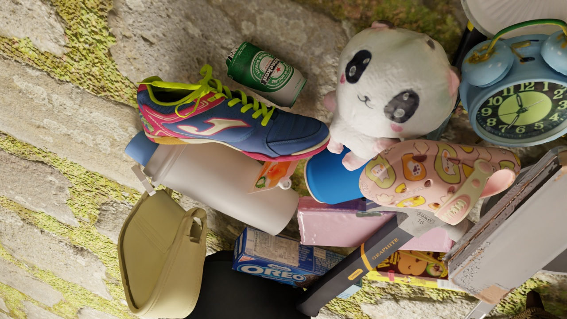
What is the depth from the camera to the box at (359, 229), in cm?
61.6
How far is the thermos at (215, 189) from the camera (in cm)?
63.1
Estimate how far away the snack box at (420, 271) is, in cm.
64.6
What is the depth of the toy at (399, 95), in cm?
46.4
